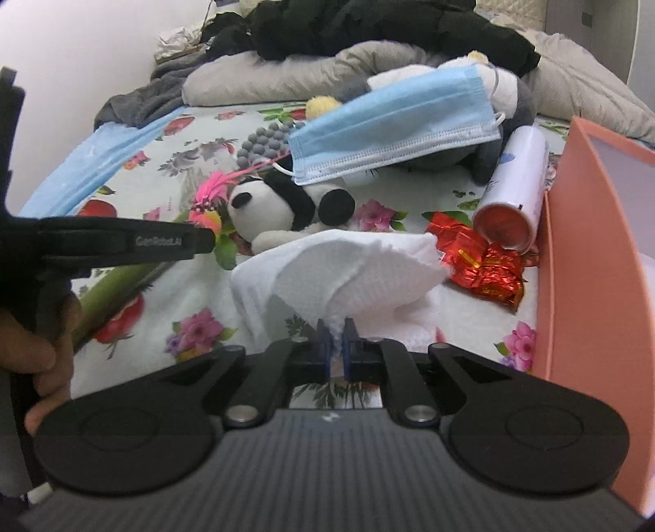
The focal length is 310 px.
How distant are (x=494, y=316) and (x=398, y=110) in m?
0.177

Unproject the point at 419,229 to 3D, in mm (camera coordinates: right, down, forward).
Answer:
(81, -23, 272)

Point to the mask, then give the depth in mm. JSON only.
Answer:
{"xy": [393, 126], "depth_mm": 228}

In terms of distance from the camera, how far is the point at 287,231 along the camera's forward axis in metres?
0.255

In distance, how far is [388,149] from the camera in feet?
0.788

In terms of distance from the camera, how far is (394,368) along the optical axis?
83 mm

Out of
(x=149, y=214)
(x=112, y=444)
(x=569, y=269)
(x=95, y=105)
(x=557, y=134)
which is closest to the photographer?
(x=112, y=444)

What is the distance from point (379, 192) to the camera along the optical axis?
0.310 metres

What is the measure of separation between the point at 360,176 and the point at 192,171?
195 mm

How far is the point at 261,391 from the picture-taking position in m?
0.071

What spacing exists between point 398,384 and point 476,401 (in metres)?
0.022

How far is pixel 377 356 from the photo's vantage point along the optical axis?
0.100 meters

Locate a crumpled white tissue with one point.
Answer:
(347, 266)

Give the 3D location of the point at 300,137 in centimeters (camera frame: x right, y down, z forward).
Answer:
(-2.9, -10.6, 26.1)

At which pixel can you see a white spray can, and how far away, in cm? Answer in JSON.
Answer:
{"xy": [516, 188], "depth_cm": 22.1}

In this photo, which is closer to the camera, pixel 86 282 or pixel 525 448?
pixel 525 448

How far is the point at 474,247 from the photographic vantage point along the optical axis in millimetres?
236

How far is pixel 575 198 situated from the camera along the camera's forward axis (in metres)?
0.169

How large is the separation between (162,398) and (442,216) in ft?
0.828

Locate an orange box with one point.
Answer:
[594, 266]

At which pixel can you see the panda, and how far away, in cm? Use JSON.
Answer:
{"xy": [270, 204], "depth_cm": 24.0}

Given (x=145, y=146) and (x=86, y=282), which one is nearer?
(x=86, y=282)
